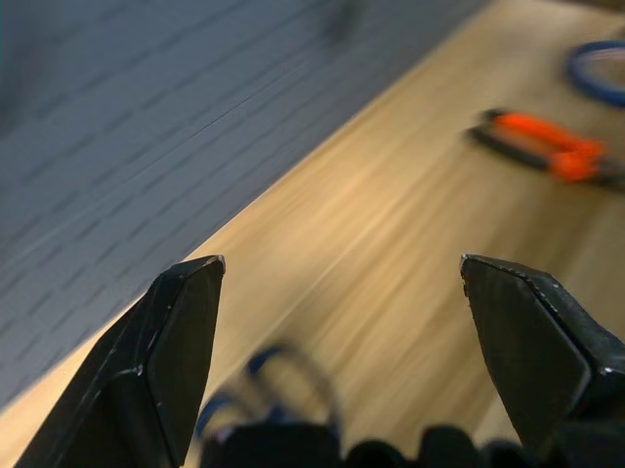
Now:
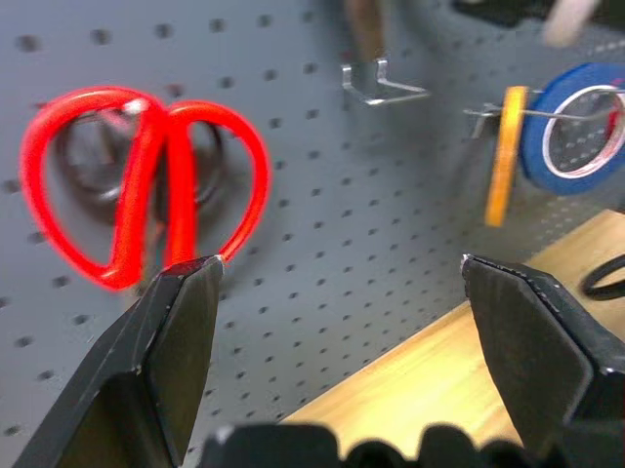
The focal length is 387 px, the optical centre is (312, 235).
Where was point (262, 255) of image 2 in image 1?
[35, 76]
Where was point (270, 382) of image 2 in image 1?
[136, 240]
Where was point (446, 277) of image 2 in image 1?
[325, 88]
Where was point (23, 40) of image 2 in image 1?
out of view
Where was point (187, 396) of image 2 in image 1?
on the gripper
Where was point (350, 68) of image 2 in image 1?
out of view
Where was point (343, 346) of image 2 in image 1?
[216, 185]
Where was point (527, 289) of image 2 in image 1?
on the gripper
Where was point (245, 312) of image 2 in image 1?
[53, 160]
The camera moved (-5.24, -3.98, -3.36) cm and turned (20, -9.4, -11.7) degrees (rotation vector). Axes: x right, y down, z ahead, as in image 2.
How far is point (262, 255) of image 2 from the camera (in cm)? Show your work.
Match in image 1: (35, 76)
Lens distortion: small
Corrected for the turn = (35, 76) rotated by (-20, 9.4, 11.7) degrees = (159, 188)
Shift in x = 159 - 262 = -103 px
Pixels from centre = 159 - 312 = -153 px
Depth = (focal length * move right - pixels from centre * move ahead) / shift = (387 * (-5.24) - (-153) * (-3.36)) / (-103) = (-2027.88 - 514.08) / (-103) = -2541.96 / (-103) = 24.7 cm
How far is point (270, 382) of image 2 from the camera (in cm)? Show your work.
Match in image 1: (136, 240)
Lens distortion: small
Corrected for the turn = (136, 240) rotated by (-20, 9.4, 11.7) degrees = (190, 346)
Shift in x = 190 - 270 = -80 px
Pixels from centre = 190 - 312 = -122 px
Depth = (focal length * move right - pixels from centre * move ahead) / shift = (387 * (-5.24) - (-122) * (-3.36)) / (-80) = (-2027.88 - 409.92) / (-80) = -2437.8 / (-80) = 30.5 cm
